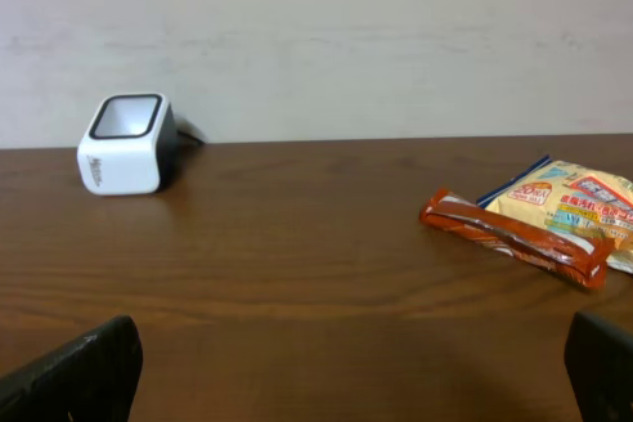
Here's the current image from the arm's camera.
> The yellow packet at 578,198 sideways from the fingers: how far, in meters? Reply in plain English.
For the fingers to line up with the yellow packet at 578,198, the hand should shift 0.20 m right.
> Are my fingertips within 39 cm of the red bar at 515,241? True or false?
true
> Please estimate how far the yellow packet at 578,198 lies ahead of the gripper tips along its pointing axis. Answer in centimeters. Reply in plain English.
Projected onto the approach axis, the distance from the fingertips to the yellow packet at 578,198 comes to 27 cm.
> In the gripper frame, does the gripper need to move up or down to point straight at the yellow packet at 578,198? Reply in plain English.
For pointing at the yellow packet at 578,198, the required vertical shift in the gripper's frame is down.
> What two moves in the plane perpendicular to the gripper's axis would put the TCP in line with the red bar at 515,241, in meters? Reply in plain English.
The alignment correction needed for the red bar at 515,241 in the end effector's frame is 0.14 m right and 0.11 m down.
